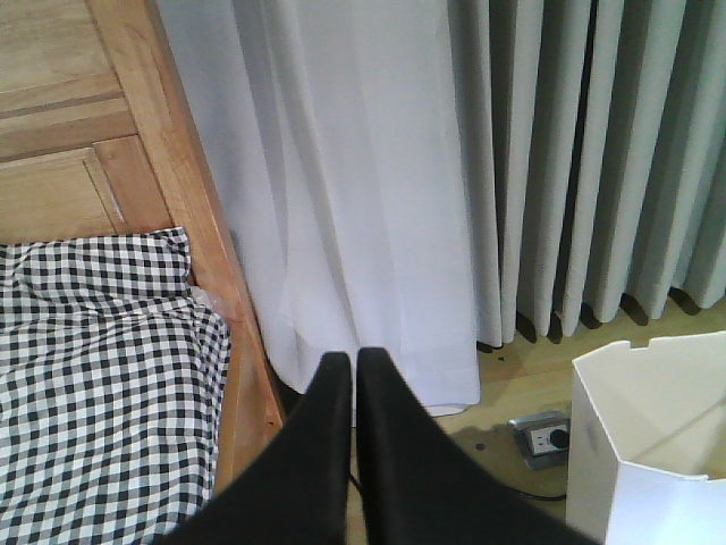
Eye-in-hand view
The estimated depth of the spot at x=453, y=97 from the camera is 88.9 cm.
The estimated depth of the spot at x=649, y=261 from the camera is 130.6 cm.
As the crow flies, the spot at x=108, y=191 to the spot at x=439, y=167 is 51.7 cm.
